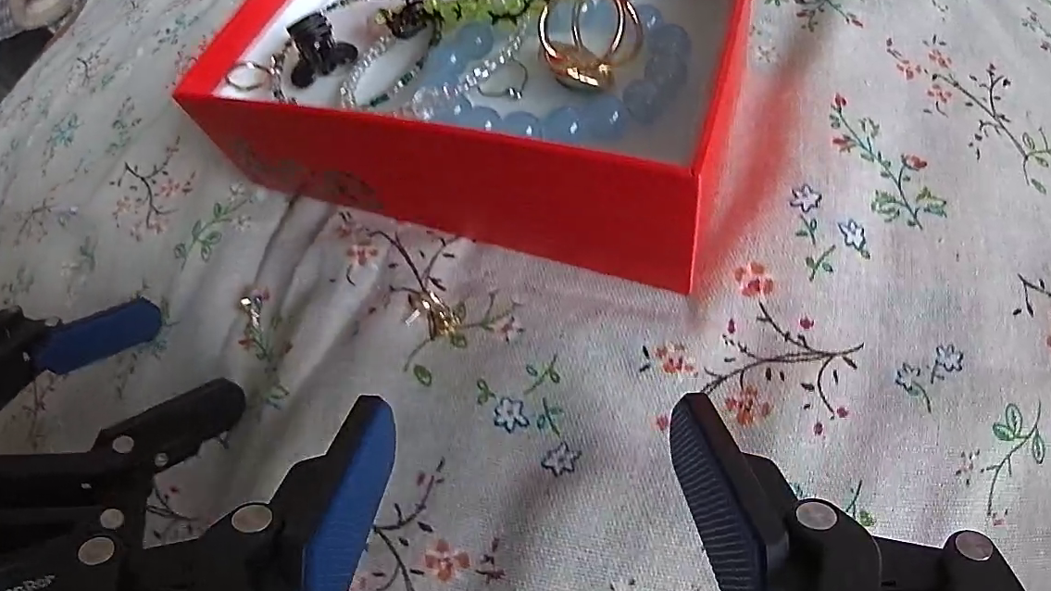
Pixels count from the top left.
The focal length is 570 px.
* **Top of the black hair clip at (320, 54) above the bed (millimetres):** 48
